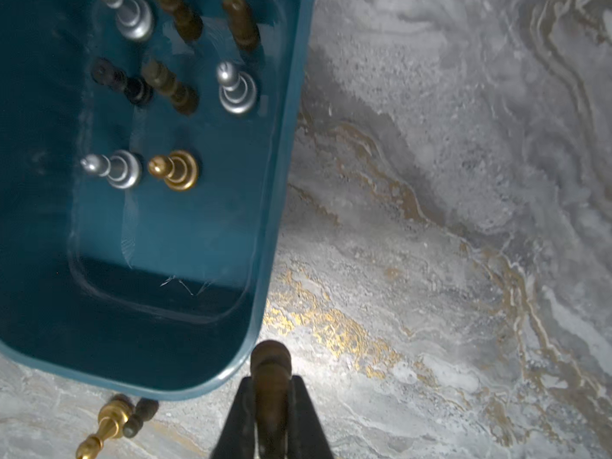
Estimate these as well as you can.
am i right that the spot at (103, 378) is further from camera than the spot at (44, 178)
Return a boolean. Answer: false
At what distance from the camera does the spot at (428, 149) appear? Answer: about 20.0 cm
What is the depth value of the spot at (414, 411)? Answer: about 21.0 cm
